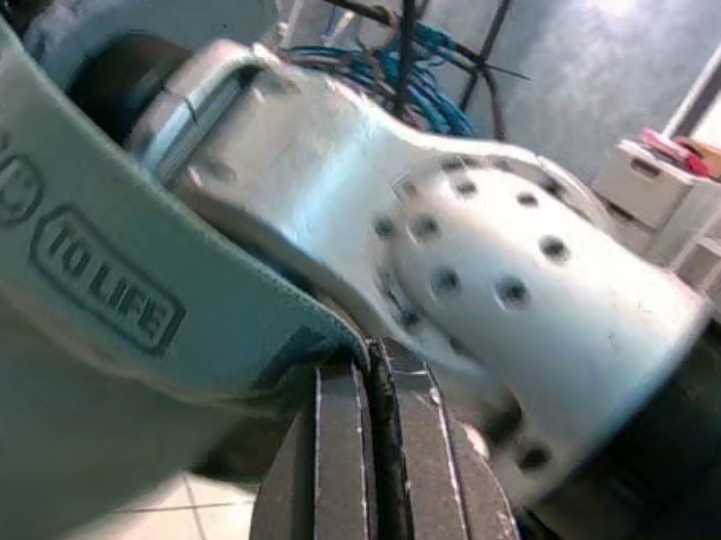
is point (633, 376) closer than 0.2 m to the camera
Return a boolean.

True

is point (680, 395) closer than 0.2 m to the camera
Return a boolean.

True

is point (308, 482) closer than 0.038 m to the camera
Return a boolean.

False

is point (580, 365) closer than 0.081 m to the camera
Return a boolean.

False

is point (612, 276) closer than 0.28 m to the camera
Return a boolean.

True

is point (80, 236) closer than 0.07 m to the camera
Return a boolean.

False

